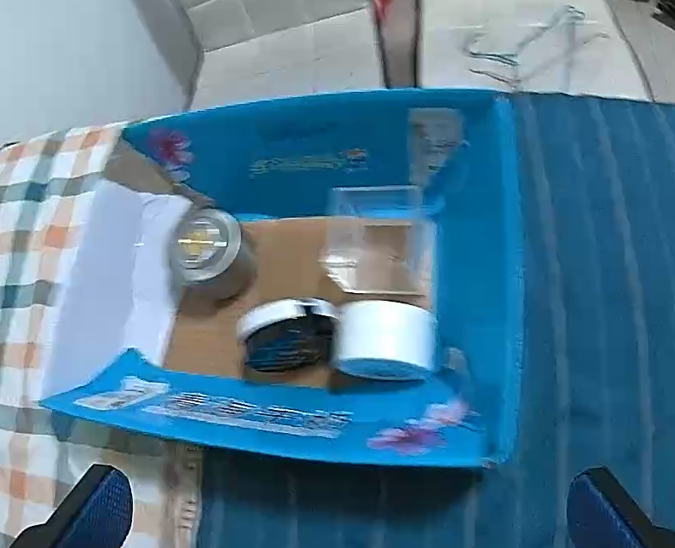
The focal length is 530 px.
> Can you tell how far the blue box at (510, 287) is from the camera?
286 mm.
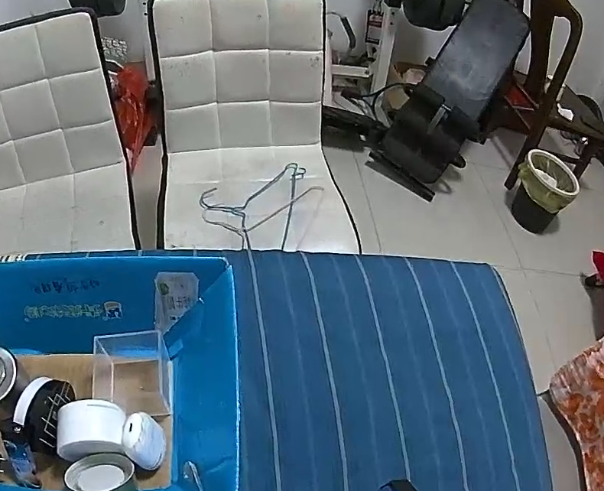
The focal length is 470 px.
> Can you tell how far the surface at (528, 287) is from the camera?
1626 mm.
